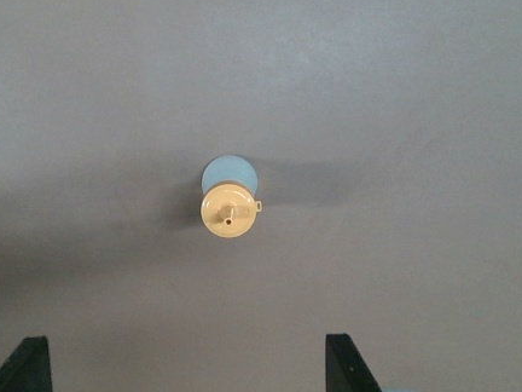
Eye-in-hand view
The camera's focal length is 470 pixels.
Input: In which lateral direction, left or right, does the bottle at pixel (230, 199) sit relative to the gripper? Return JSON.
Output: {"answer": "right"}
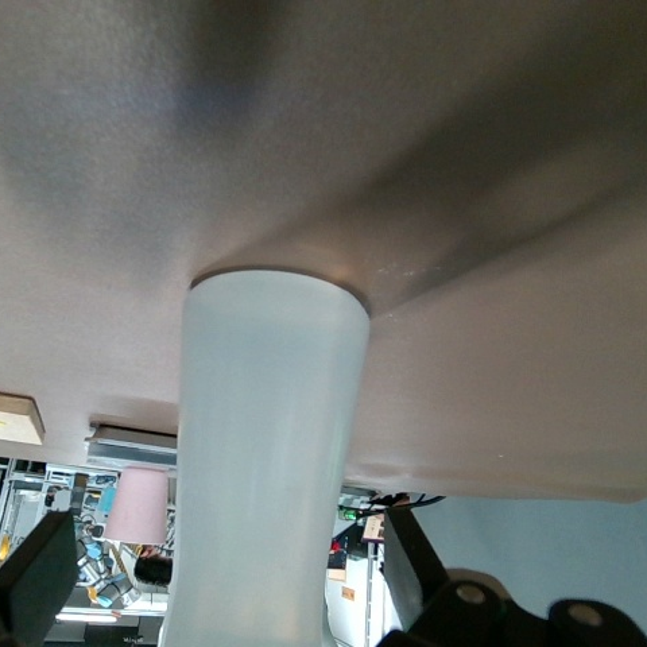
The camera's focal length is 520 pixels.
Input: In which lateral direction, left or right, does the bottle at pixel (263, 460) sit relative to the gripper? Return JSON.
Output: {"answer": "right"}
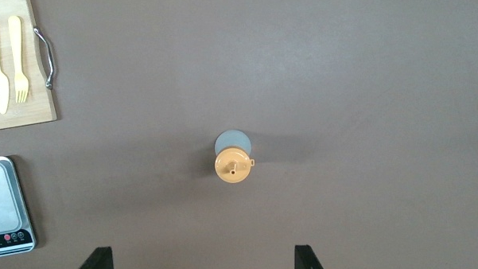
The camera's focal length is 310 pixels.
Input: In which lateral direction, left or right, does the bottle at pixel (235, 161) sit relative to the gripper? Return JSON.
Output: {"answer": "right"}
